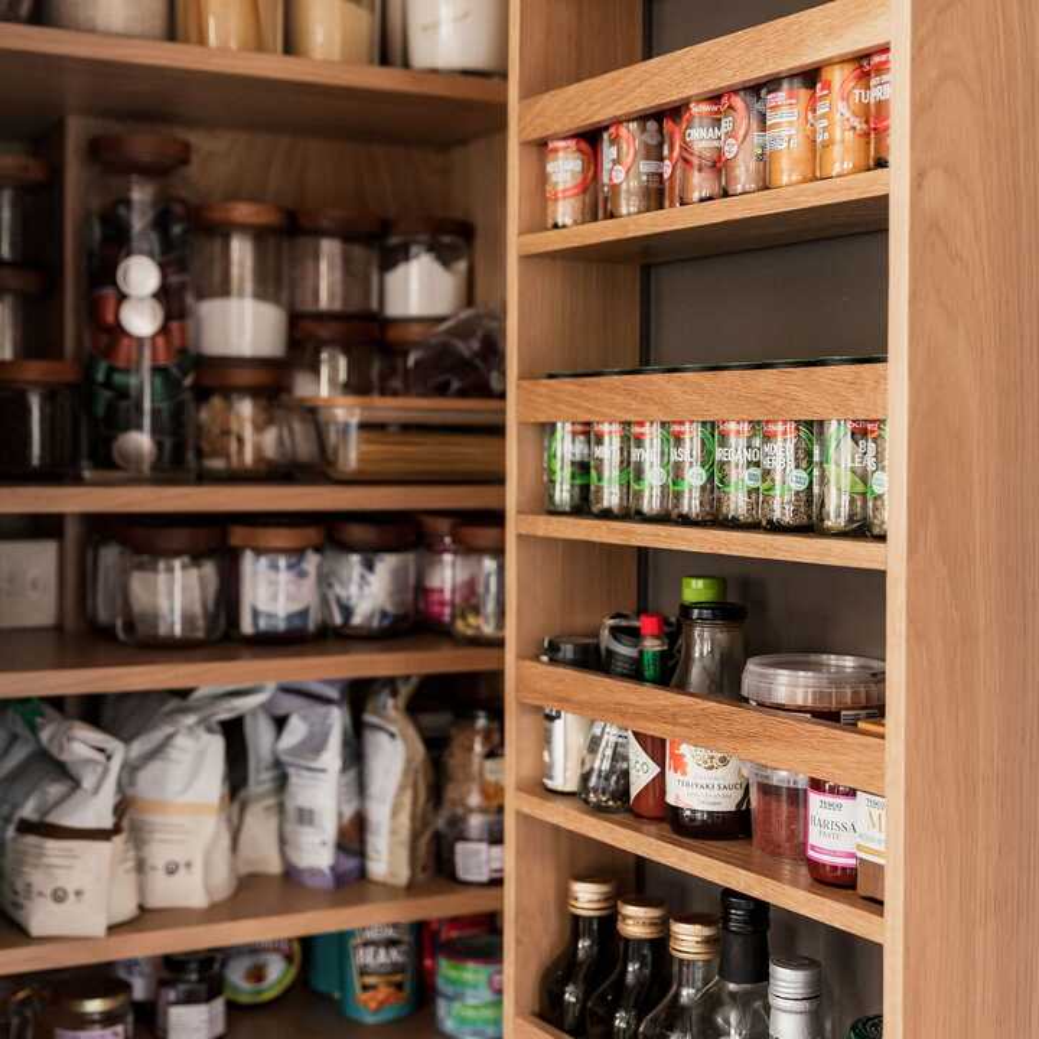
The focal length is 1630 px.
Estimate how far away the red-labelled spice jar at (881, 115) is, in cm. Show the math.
Endpoints: (879, 50), (879, 167)
Physical size: about 8.9 cm
Size in the image = 167 - 50 = 117 px
Depth = focal length * physical size / size in the image = 1630 * 8.9 / 117 = 124.0 cm
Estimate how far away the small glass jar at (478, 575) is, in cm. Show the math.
Endpoints: (481, 522), (478, 641)
Physical size: about 14.5 cm
Size in the image = sqrt((481 - 478)^2 + (641 - 522)^2) = 119 px
Depth = focal length * physical size / size in the image = 1630 * 14.5 / 119 = 198.6 cm
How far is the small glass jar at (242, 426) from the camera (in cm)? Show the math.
Endpoints: (242, 359), (242, 478)
Physical size: about 14.8 cm
Size in the image = 478 - 359 = 119 px
Depth = focal length * physical size / size in the image = 1630 * 14.8 / 119 = 202.7 cm
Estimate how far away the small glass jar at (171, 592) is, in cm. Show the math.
Endpoints: (172, 523), (172, 645)
Physical size: about 14.5 cm
Size in the image = 645 - 523 = 122 px
Depth = focal length * physical size / size in the image = 1630 * 14.5 / 122 = 193.7 cm
